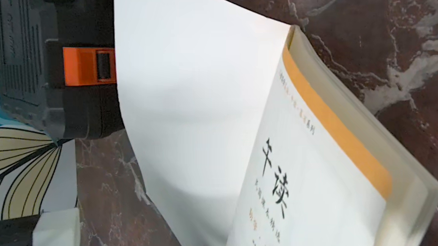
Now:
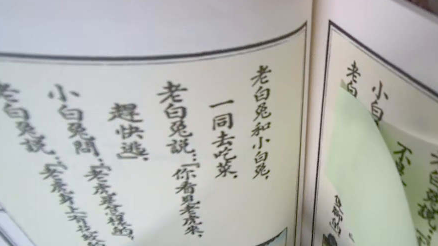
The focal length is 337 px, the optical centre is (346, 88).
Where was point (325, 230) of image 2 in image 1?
hidden
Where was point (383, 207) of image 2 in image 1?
[255, 99]
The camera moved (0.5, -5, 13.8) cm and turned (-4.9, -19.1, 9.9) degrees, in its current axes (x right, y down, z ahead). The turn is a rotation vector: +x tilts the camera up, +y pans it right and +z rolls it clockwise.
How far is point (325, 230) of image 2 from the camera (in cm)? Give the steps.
In image 1: hidden, so can't triangulate
Estimated depth ≈ 17.2 cm
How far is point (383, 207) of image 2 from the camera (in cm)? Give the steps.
In image 1: (255, 99)
Lens distortion: small, but non-square pixels can throw off triangulation
Estimated depth ≈ 12.1 cm
